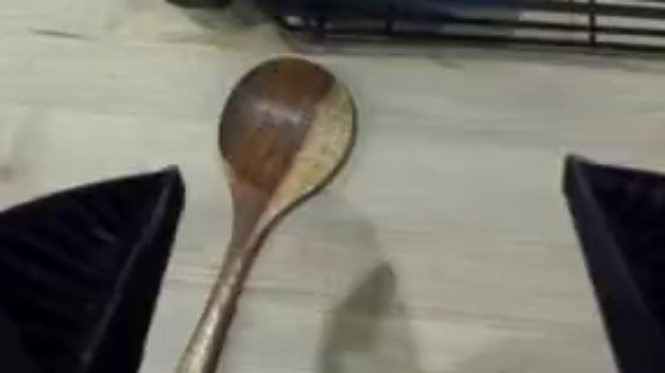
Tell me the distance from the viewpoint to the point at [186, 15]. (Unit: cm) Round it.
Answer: 48 cm
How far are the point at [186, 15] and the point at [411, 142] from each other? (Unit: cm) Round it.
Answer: 15 cm
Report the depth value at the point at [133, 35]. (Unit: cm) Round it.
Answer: 49 cm
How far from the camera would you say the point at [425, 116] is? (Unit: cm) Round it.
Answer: 46 cm
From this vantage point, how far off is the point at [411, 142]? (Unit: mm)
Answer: 455 mm
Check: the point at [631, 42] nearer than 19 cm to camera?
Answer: No
